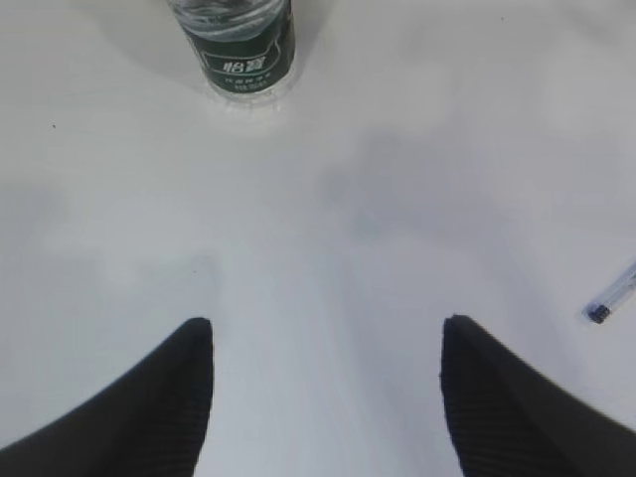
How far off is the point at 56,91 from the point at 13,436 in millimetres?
215

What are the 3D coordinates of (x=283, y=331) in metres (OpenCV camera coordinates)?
(-0.021, 0.065, 0.290)

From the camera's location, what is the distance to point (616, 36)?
0.328 meters

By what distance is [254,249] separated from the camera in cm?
30.1

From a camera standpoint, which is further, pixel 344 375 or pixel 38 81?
pixel 38 81

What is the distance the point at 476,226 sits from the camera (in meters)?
0.302

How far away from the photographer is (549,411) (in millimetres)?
77

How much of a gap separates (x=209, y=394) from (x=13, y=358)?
23.7 centimetres

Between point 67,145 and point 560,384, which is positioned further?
point 67,145

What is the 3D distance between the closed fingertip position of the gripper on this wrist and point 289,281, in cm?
17.7

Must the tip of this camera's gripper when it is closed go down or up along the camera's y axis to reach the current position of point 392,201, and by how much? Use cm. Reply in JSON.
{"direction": "up", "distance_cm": 4.5}

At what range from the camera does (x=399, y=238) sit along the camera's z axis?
30.1cm

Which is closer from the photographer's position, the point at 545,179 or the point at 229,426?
the point at 229,426

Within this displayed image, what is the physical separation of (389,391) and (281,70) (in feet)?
0.647

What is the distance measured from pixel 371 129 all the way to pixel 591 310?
6.74 inches

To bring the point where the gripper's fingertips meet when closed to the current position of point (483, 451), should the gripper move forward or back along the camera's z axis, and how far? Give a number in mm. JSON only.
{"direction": "back", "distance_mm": 26}

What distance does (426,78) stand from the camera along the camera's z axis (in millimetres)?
324

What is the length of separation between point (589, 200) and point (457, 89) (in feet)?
0.352

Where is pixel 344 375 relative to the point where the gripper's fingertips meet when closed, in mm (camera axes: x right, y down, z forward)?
(13, 57, 163)

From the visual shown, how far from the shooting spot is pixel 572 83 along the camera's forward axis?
32.1 cm

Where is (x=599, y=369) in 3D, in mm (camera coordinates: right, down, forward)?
(161, 84, 283)

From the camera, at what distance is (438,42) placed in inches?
12.97

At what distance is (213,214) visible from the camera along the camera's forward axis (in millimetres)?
307

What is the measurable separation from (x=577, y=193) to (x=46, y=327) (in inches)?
13.12

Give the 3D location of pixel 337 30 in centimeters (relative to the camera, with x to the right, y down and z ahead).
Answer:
(1.3, -13.1, 33.3)
